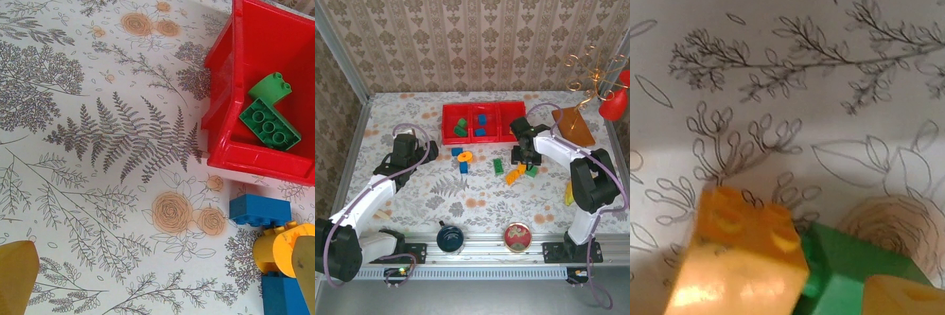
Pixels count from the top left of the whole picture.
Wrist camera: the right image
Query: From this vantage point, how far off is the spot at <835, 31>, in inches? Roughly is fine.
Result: Around 5 inches.
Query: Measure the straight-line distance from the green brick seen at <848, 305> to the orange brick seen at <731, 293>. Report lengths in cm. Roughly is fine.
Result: Around 3 centimeters.
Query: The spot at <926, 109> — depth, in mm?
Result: Around 134 millimeters.
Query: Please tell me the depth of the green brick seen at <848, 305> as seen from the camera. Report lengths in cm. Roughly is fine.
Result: Around 11 centimeters.
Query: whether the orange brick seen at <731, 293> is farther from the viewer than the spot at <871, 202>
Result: No.
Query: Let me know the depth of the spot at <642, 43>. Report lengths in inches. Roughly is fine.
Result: Around 5 inches.
